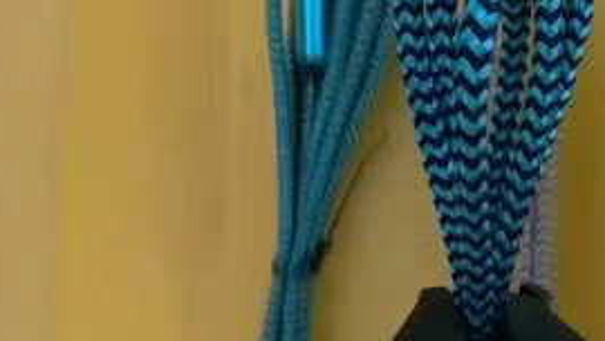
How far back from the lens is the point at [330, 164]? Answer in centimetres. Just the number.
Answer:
17.1
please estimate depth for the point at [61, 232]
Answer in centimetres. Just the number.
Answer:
21.9
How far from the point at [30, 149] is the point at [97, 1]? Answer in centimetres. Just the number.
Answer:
4.7
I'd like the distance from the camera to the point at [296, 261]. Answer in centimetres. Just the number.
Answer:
17.4
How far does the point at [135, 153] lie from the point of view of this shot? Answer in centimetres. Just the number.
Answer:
20.8
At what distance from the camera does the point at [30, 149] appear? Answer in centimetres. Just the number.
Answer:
22.4
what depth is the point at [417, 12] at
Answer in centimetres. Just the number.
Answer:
9.3
